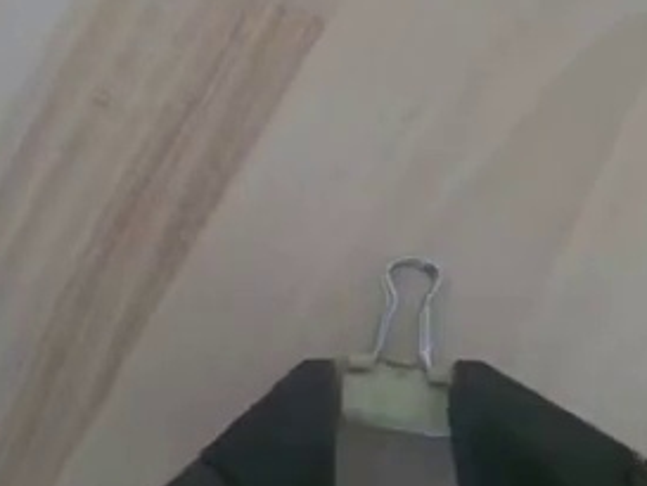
What's the 3D distance point column 501, row 311 to point column 399, row 112? A rough figure will do. -> Approximately 31 mm.
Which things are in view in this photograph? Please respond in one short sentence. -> A pale yellow-green binder clip, two dark gripper fingers and a light wooden surface are in view.
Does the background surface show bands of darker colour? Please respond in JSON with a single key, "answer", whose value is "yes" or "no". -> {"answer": "yes"}
Based on this photo, what's the distance between the small binder clip at column 387, row 401 and point column 423, row 238? A rough figure will do. -> I'd say 23 mm.
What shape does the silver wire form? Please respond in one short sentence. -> The silver wire forms a narrow loop with a rounded top.
How far is the small binder clip at column 387, row 401 from me, looking through this camera? A rough figure will do. -> I'd say 96 mm.
